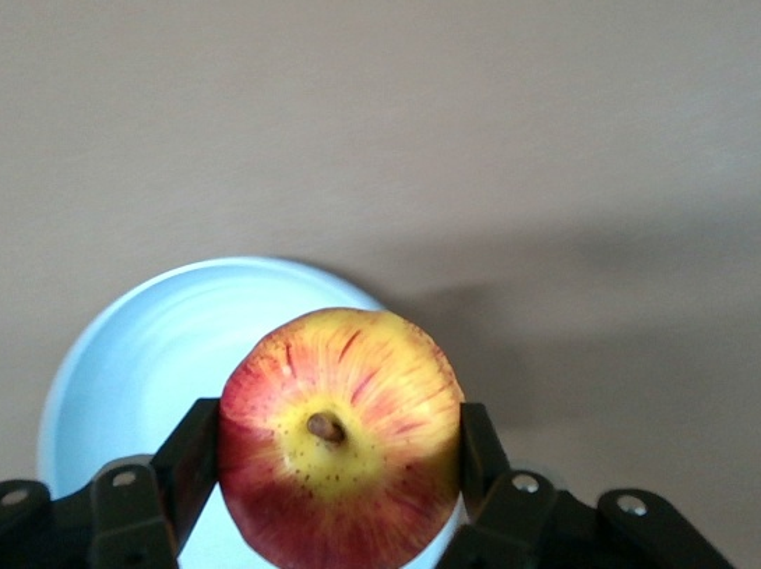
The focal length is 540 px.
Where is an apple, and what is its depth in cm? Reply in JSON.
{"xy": [341, 437], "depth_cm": 13.5}
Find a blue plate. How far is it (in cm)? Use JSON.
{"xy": [131, 359], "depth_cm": 27.1}
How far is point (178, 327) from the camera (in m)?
0.27
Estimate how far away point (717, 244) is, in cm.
26.0
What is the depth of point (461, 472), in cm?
14.4
